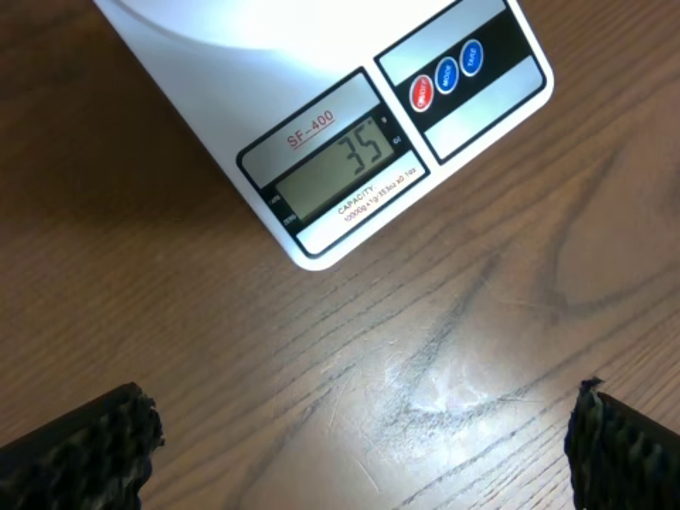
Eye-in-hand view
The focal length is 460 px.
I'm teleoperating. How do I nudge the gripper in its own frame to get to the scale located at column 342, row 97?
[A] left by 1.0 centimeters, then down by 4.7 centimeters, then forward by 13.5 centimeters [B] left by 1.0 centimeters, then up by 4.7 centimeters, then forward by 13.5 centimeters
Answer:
B
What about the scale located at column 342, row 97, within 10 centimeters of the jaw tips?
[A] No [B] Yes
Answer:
A
